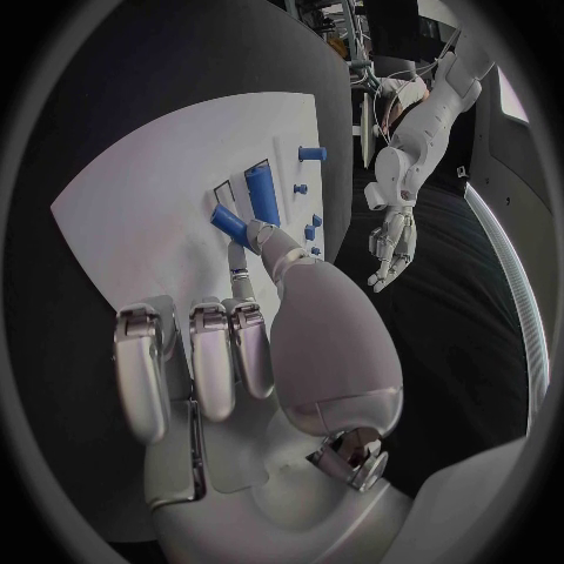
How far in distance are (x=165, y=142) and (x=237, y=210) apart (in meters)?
0.096

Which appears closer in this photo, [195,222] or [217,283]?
[195,222]

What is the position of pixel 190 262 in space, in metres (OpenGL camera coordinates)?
(-0.084, 0.015, -0.140)

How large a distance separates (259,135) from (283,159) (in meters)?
0.057

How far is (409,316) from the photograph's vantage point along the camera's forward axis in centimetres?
69.2

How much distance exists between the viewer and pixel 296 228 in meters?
0.292

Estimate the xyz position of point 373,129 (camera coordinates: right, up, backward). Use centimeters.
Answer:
(113.4, 145.4, -135.7)

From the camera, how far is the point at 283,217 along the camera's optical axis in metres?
0.253

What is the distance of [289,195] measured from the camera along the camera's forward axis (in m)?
0.246

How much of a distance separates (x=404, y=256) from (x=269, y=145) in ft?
1.122

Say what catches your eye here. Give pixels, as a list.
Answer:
- small blue rod [229, 225]

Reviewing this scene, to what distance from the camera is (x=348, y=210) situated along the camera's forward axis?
0.688 meters

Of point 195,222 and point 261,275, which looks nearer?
point 195,222

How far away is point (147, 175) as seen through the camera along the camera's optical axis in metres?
0.087

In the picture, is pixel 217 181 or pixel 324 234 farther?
pixel 324 234

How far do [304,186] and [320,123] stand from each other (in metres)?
0.184

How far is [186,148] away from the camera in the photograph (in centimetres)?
10.6

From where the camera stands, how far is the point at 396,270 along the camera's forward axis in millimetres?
306
